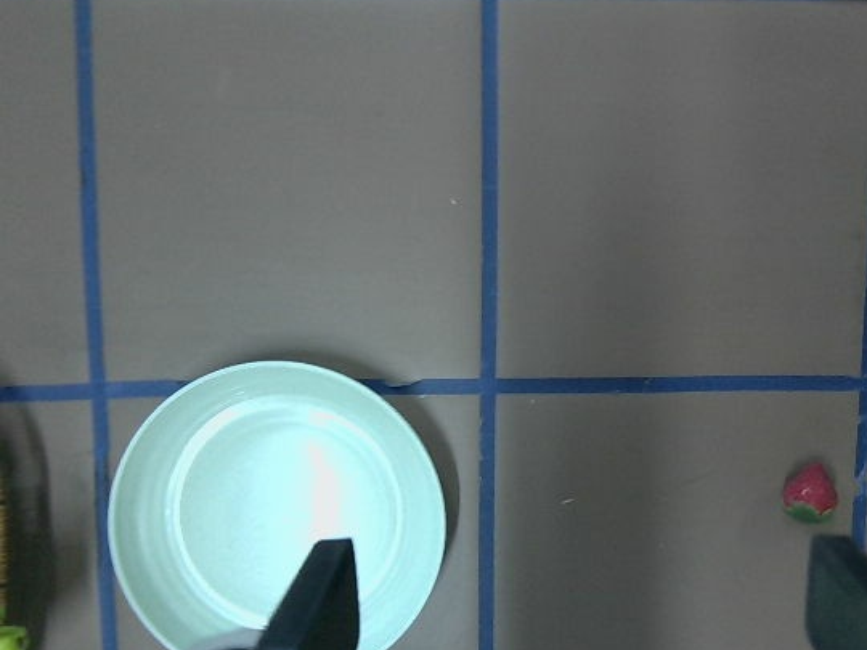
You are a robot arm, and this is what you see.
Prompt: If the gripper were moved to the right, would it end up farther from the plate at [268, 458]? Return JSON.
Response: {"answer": true}

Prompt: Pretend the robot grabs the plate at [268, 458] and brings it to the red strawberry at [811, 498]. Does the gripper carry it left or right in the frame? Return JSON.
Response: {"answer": "right"}

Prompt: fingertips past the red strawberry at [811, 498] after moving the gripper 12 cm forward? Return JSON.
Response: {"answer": false}

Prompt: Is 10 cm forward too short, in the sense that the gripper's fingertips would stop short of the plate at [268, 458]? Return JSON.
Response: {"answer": true}

